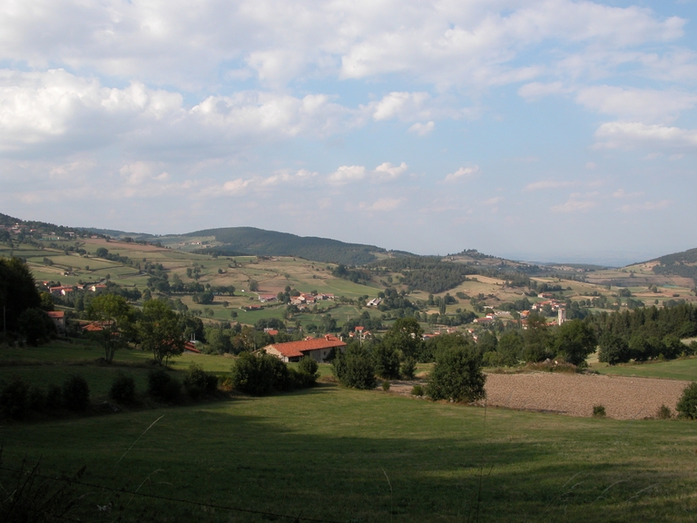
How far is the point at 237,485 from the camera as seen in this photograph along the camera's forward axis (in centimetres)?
1132

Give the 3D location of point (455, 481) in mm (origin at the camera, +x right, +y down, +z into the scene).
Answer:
(2603, 5372, 12117)

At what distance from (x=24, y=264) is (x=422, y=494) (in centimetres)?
7437

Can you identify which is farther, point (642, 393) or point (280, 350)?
point (280, 350)

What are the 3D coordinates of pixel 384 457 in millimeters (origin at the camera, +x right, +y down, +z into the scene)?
(1163, 6347, 16109)

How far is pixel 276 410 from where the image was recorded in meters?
32.2

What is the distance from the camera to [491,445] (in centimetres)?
1856

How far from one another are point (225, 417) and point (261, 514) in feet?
68.3

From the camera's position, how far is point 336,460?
1540 centimetres

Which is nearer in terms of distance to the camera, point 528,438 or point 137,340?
point 528,438

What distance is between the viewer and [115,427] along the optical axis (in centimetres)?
2236

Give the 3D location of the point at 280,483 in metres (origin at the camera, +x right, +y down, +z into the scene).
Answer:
(-1.60, 5.26, 11.76)

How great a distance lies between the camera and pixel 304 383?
47469mm

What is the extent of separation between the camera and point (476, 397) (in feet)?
133

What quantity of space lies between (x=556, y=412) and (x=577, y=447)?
72.0ft

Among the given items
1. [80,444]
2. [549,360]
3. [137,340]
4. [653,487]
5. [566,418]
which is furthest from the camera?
[549,360]

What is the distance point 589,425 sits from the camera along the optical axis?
2839 cm

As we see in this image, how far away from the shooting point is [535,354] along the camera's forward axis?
73938 mm

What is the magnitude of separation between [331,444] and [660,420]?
2335 centimetres

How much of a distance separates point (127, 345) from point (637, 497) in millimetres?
43914

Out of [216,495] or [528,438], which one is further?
[528,438]

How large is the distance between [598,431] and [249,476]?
19238 millimetres

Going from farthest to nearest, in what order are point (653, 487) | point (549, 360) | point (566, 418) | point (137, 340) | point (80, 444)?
point (549, 360) > point (137, 340) > point (566, 418) > point (80, 444) > point (653, 487)
